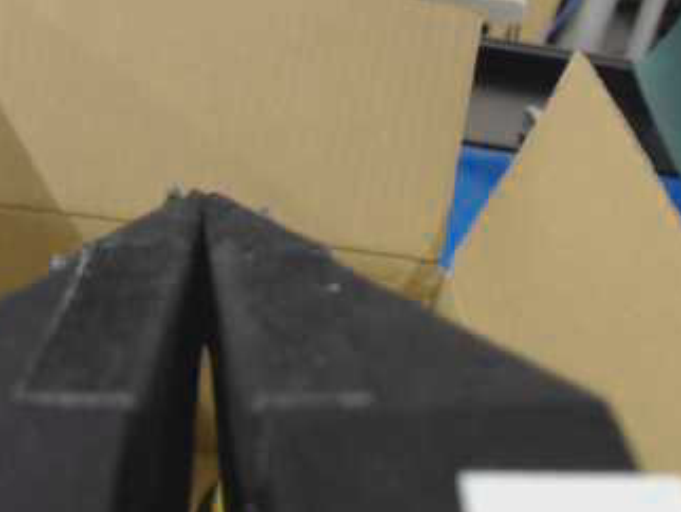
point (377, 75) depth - 45.5 cm
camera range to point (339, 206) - 47.0 cm
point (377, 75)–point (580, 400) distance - 36.4 cm
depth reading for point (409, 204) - 47.2 cm
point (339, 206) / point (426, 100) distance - 4.6 cm
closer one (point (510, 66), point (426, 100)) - point (426, 100)
